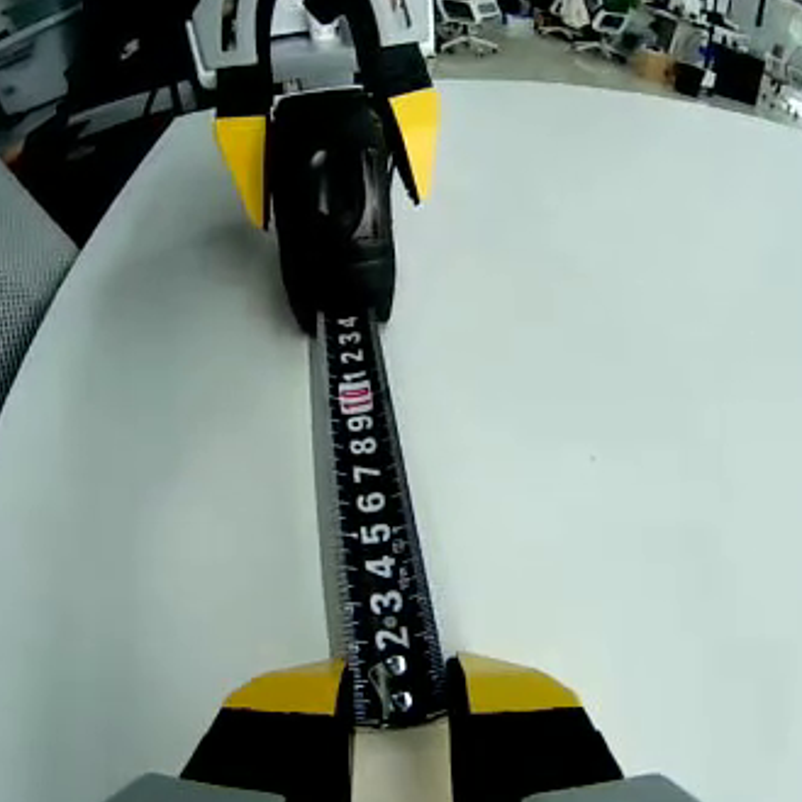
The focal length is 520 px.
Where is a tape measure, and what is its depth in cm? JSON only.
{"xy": [386, 630], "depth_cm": 11.7}
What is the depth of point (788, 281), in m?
0.234
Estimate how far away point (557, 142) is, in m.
0.346
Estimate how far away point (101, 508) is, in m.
0.158
